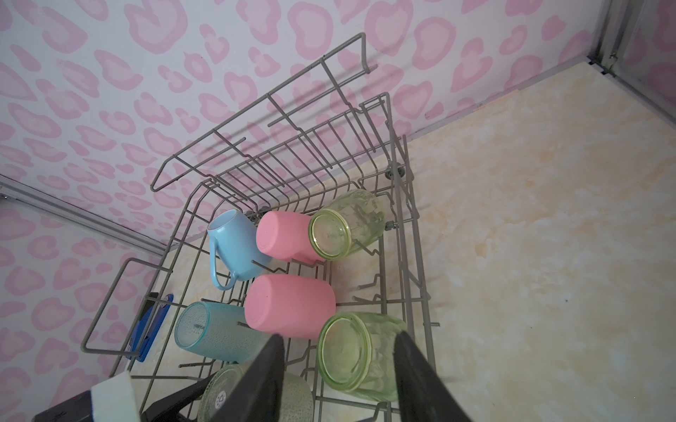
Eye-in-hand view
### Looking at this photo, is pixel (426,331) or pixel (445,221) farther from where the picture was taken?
pixel (445,221)

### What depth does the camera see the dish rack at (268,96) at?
32.1 cm

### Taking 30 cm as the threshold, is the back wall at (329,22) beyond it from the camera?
yes

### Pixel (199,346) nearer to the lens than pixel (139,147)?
yes

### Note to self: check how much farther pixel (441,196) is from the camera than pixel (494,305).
10.2 cm

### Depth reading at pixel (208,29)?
36.3 cm

